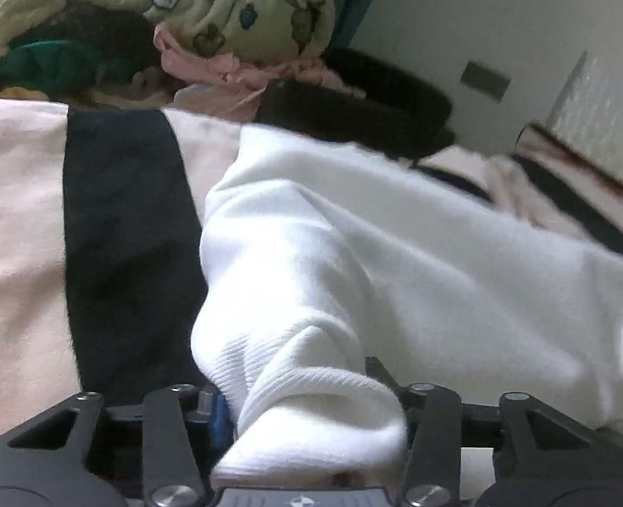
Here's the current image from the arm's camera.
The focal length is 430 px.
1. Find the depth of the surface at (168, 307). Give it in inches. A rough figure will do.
around 8 inches
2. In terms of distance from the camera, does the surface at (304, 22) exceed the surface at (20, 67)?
yes
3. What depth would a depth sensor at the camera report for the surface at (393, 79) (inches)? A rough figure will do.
around 57 inches
